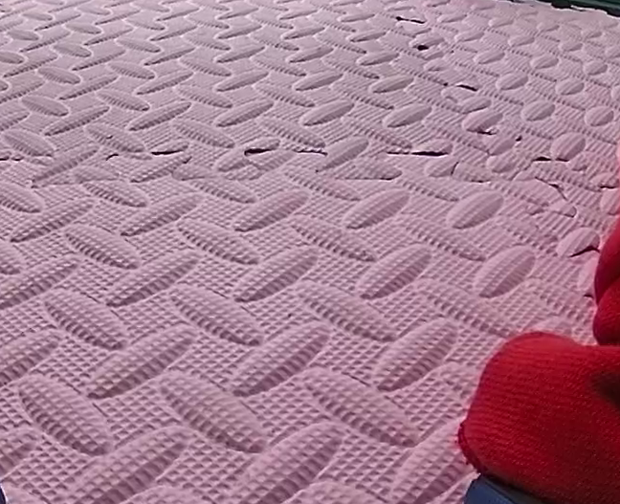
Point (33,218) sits 0.243 m from the camera.
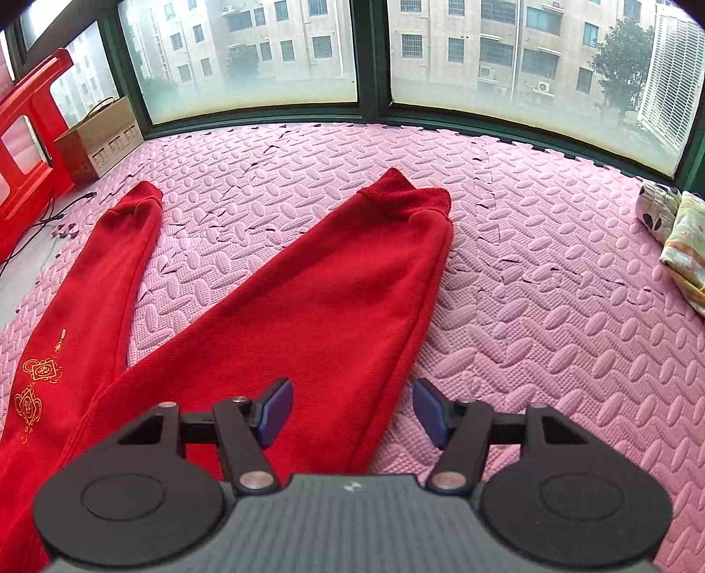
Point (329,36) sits 0.413 m from the camera.
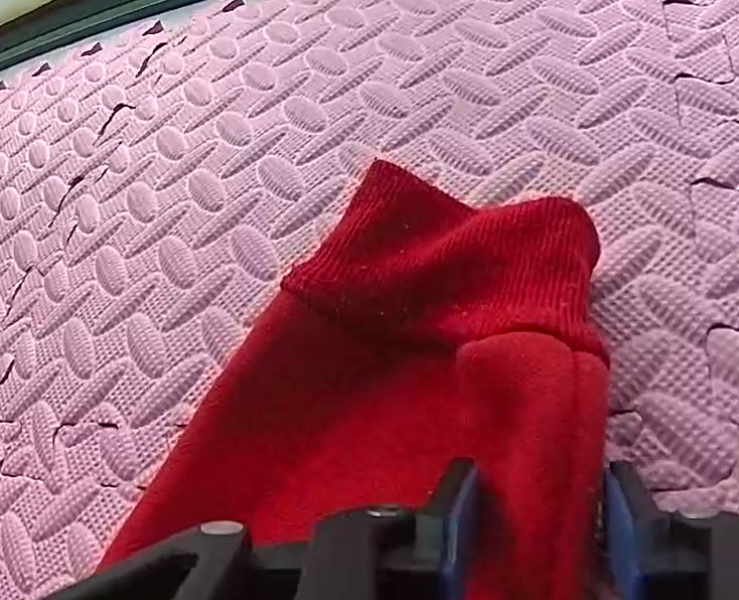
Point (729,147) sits 0.219 m from the camera.
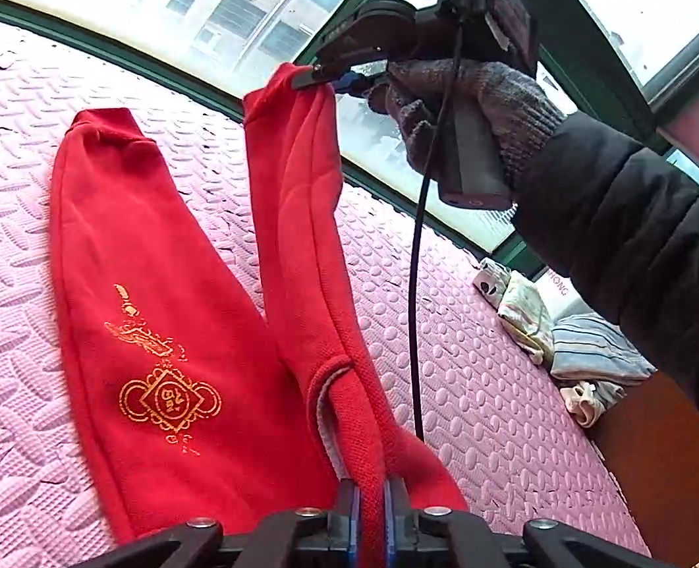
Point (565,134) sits 0.247 m from the camera.
